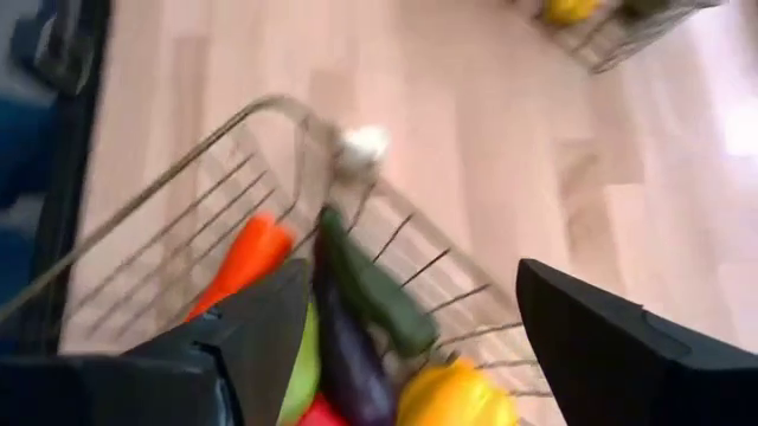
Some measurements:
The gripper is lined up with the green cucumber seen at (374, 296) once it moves 1.4 cm to the left and 8.7 cm down.
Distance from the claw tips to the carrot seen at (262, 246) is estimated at 20.3 cm.
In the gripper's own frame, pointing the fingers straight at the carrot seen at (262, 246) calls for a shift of 9.9 cm to the left and 6.8 cm down.
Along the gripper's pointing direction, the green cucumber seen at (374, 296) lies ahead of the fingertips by 12.7 cm.
